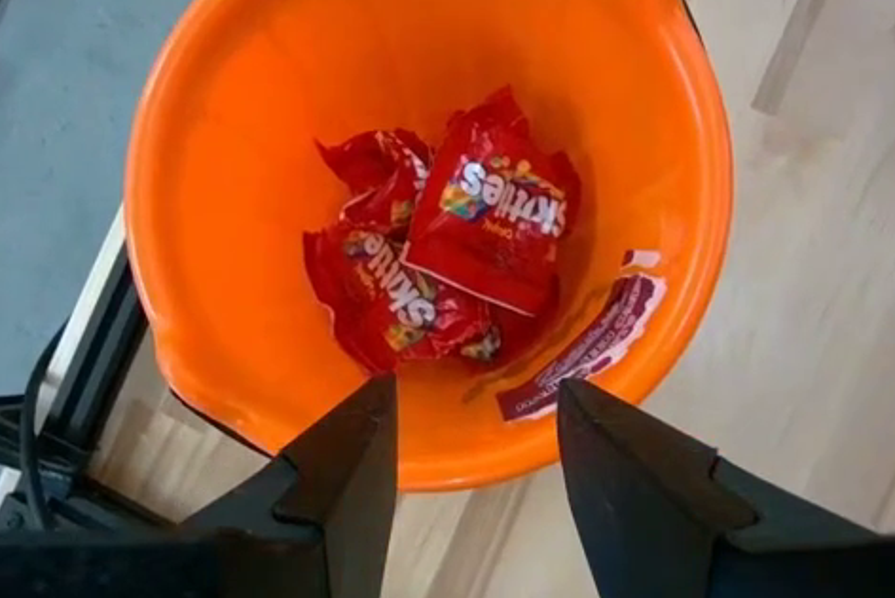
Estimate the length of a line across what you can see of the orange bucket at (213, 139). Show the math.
Real size ≈ 16.5 cm
Edges: (126, 220), (729, 220)
Size in the image = 729 − 126 = 603 px
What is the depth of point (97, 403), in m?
0.306
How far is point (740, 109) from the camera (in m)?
0.284
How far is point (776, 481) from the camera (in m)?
0.274
